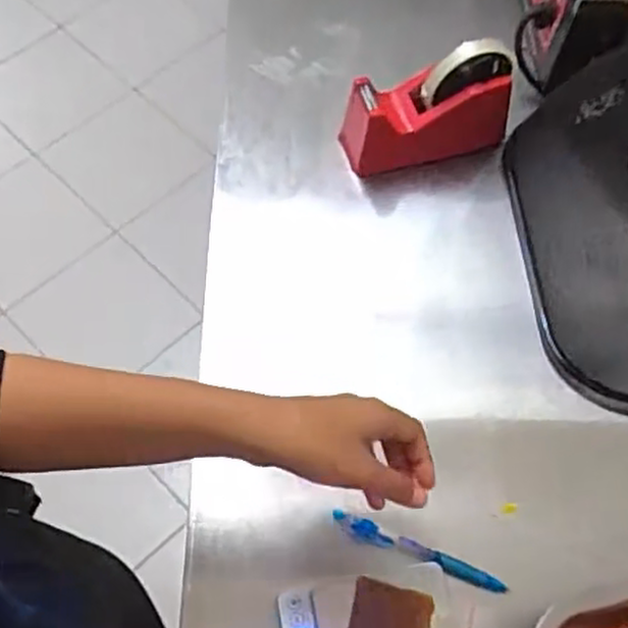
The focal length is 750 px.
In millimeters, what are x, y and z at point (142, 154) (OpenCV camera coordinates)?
(-387, -355, 1681)

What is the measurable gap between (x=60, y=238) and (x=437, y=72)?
3.783 ft

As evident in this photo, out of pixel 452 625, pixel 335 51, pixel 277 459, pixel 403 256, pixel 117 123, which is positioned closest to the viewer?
pixel 277 459

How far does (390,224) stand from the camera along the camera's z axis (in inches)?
27.23

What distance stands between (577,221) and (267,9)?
426mm

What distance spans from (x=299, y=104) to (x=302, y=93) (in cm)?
1.6

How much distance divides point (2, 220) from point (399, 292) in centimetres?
124.0

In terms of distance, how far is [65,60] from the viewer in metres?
1.79

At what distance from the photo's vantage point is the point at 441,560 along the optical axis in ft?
1.84

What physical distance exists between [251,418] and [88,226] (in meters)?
1.34

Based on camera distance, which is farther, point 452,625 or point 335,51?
point 335,51

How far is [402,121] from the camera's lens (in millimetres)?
706

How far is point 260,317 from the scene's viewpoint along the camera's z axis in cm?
71.0

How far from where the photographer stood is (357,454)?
431 millimetres

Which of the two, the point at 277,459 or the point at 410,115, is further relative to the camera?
the point at 410,115

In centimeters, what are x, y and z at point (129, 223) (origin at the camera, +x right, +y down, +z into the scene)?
(-41.4, -20.0, 166.6)

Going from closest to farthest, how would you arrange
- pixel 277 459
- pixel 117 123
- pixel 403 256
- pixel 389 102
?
pixel 277 459
pixel 403 256
pixel 389 102
pixel 117 123

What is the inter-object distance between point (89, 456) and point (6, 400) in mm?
56

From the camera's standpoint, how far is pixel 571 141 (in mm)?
739

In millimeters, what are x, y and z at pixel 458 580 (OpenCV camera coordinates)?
(109, 202, 558)

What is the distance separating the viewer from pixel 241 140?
2.567 feet

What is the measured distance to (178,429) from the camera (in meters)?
0.42

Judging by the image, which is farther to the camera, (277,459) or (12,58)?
(12,58)
